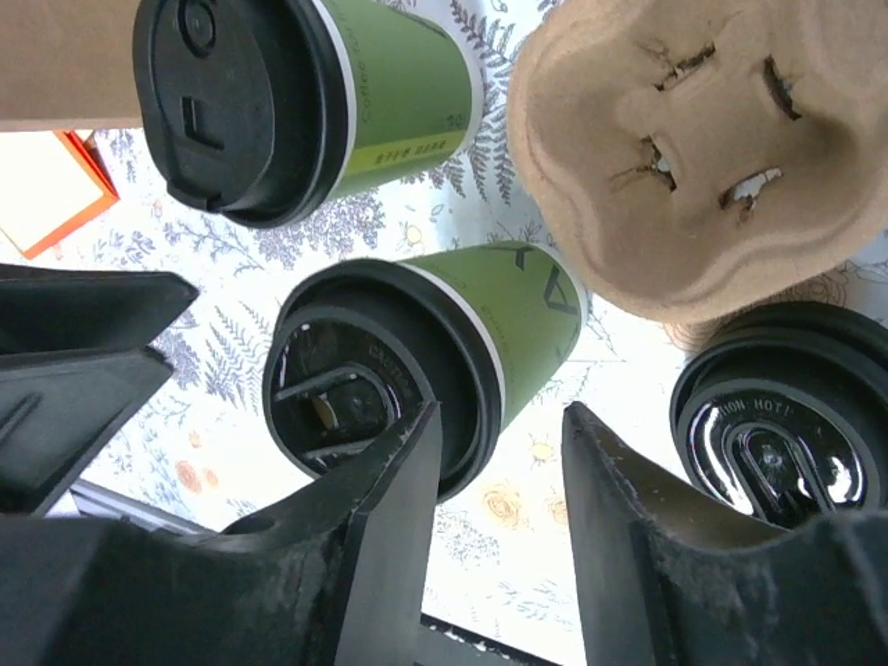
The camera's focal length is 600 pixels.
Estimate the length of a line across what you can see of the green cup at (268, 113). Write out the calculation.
Real span ≈ 13.2 cm
Endpoints: (143, 113), (480, 113)
Span in pixels = 480 − 143 = 337 px
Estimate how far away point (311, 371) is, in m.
0.198
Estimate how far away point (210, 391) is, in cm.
48.6
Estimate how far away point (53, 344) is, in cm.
20.7
